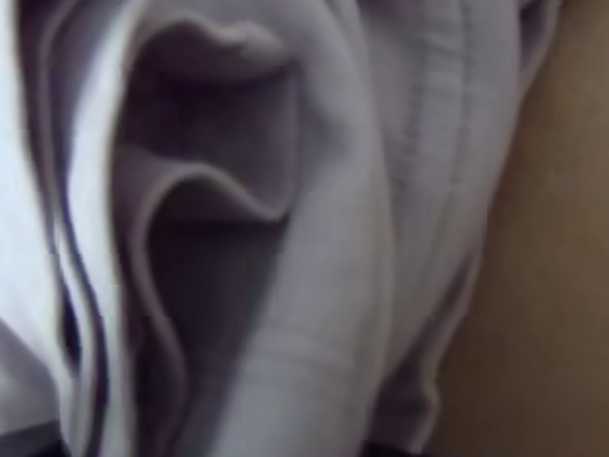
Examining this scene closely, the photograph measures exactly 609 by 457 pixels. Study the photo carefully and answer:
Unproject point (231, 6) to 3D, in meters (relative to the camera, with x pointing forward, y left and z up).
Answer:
(0.076, 0.008, 0.026)

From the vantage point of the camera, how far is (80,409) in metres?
0.072

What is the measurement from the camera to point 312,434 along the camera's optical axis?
0.068 m

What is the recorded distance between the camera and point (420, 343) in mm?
89

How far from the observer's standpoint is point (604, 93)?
0.303ft

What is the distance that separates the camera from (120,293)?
2.67 inches

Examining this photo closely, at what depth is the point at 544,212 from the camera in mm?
98

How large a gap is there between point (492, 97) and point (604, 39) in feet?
0.096

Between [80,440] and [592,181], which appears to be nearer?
[80,440]

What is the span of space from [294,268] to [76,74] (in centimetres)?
3.1

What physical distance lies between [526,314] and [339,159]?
0.047m

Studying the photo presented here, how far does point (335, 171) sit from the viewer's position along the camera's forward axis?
0.071 m

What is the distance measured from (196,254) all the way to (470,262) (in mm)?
41

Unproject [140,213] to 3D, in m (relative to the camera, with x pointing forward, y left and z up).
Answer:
(0.067, 0.017, 0.002)

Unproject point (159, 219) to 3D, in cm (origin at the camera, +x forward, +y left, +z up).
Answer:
(7.3, 1.6, 0.1)

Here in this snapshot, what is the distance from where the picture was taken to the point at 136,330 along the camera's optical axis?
2.76 inches

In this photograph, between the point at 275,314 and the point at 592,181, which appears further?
the point at 592,181

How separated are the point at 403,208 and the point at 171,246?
28 mm

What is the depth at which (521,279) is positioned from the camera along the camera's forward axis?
0.100 meters

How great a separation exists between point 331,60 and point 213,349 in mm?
34
